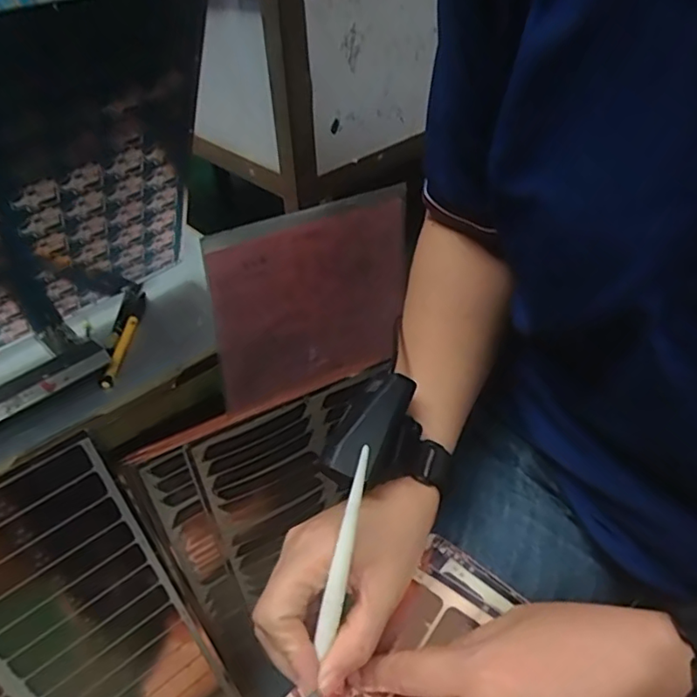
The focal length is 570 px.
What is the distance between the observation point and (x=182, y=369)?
0.519 metres

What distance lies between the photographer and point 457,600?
331 mm

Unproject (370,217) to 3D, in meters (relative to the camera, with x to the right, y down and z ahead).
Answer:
(0.022, -0.128, 0.556)

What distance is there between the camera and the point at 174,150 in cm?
47.8

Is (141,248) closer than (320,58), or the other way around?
(320,58)

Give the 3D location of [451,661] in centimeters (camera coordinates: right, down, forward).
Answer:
(4.7, 14.3, 26.0)

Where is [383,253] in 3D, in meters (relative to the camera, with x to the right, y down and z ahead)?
(0.035, -0.097, 0.585)

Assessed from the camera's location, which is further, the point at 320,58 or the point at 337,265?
the point at 337,265

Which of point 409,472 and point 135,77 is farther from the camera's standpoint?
point 135,77

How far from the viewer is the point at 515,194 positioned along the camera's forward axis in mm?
262

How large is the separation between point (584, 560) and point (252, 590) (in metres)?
0.462

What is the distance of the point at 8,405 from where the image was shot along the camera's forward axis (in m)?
0.452

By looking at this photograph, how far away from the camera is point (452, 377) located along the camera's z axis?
0.370m

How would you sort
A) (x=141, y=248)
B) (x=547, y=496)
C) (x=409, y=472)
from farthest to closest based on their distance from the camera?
(x=141, y=248)
(x=547, y=496)
(x=409, y=472)

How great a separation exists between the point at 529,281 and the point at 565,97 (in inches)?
3.58

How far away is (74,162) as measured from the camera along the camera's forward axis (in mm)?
427

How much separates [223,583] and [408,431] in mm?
458

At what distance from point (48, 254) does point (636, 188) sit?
0.436m

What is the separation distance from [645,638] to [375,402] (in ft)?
0.554

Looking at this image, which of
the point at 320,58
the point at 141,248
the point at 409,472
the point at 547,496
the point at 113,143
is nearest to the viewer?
the point at 409,472

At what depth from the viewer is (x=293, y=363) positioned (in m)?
0.590

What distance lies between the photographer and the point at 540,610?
10.66 inches

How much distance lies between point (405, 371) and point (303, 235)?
0.688 feet
